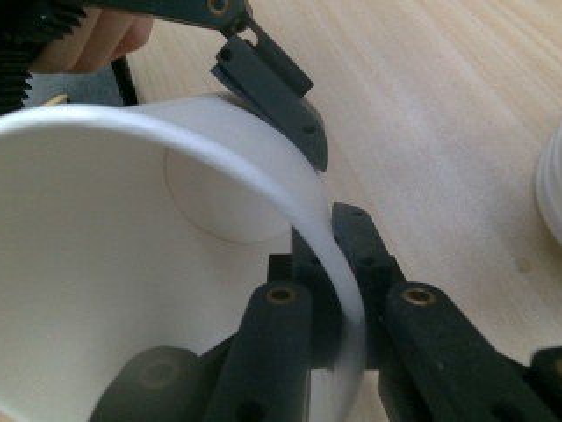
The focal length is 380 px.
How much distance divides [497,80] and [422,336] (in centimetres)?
18.3

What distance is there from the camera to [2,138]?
72mm

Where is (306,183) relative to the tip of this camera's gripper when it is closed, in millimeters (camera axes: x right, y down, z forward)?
(-7, -12, -30)

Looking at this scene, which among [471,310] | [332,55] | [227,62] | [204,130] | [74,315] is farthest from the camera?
[332,55]

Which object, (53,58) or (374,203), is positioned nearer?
(53,58)

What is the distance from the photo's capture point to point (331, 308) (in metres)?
0.078

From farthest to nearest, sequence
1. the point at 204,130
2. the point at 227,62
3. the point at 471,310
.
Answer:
1. the point at 471,310
2. the point at 227,62
3. the point at 204,130

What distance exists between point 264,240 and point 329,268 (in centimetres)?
10.9

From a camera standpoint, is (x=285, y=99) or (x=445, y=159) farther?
(x=445, y=159)

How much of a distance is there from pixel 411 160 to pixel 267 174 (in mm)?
142

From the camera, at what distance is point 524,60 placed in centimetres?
19.1

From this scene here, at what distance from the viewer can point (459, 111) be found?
19.3 cm

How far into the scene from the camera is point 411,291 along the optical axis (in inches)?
2.76

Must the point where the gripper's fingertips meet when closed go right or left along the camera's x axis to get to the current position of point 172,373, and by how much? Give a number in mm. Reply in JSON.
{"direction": "left", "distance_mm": 28}

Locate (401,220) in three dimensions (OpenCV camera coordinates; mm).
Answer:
(59, 5, 184)

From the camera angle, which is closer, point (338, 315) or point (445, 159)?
point (338, 315)

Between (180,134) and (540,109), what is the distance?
0.185m

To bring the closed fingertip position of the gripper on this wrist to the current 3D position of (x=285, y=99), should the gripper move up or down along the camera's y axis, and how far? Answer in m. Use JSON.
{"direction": "up", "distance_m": 0.036}

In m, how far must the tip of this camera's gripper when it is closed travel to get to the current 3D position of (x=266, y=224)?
0.071

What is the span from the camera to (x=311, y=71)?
23.3cm

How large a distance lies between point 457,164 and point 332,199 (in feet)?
0.209

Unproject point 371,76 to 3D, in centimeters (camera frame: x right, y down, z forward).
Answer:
(5.2, -7.7, 21.8)

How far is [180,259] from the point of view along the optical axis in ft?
0.552

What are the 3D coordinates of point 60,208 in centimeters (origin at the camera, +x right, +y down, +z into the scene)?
(-6.2, -0.1, 10.9)

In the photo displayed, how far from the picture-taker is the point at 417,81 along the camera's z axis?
20.7cm

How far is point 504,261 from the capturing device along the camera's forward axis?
0.535ft

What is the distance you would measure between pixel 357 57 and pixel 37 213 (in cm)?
19.0
